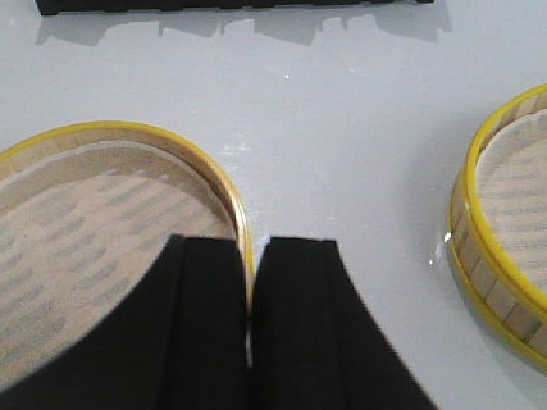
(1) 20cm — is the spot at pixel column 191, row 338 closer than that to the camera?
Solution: Yes.
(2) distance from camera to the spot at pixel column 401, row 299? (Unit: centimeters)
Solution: About 46.1cm.
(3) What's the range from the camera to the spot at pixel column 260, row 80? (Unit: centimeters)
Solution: About 57.5cm.
